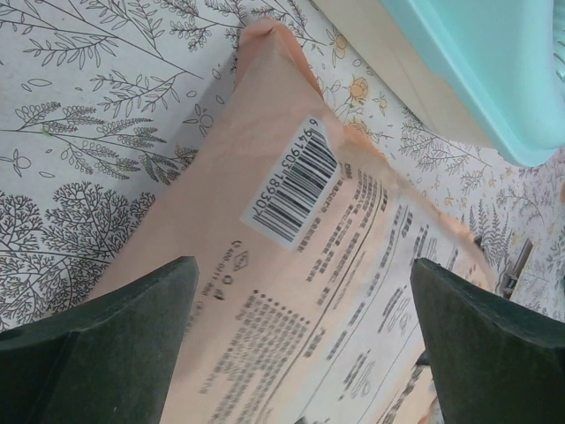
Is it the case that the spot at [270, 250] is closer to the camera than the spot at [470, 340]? No.
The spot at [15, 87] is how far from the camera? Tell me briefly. Around 7.4 in.
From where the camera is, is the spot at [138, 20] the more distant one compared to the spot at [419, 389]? No.
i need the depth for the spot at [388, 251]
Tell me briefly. Maybe 8.7 in.
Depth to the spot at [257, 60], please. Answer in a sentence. It's about 8.6 in away.
